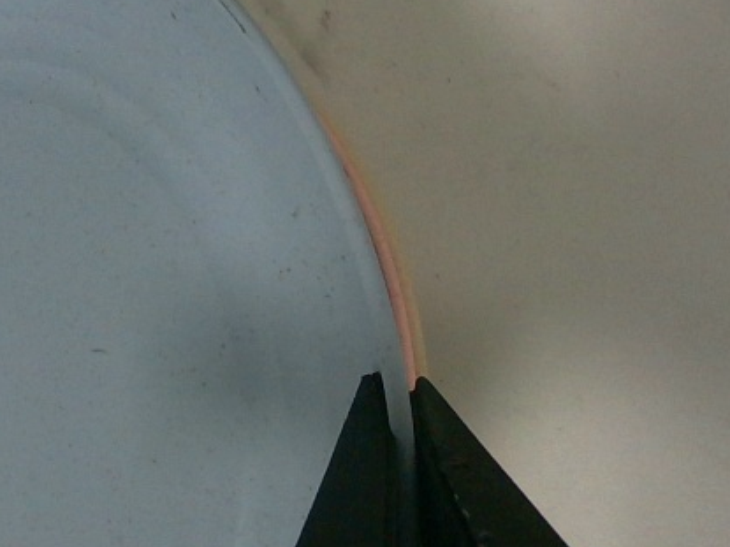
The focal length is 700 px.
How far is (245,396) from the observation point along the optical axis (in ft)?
0.425

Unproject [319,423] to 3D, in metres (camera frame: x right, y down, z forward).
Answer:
(-0.008, 0.026, 0.122)

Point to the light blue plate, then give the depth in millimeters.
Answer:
(29,280), 142 millimeters

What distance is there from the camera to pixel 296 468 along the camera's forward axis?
12.5 centimetres

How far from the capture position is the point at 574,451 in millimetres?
169

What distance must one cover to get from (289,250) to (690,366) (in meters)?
0.097

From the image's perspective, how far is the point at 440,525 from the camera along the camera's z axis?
0.262ft

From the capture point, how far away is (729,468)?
158 millimetres

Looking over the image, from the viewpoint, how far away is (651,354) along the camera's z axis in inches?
6.47

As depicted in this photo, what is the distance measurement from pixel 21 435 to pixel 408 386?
0.092 m

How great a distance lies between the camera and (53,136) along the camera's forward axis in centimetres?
14.2

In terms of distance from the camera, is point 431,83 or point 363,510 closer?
point 363,510

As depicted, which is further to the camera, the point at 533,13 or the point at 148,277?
the point at 533,13

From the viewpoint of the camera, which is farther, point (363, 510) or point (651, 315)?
point (651, 315)

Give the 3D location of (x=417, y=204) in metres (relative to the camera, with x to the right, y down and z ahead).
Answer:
(0.013, -0.018, 0.184)

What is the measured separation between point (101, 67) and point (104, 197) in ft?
0.087

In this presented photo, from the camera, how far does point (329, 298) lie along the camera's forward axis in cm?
11.9
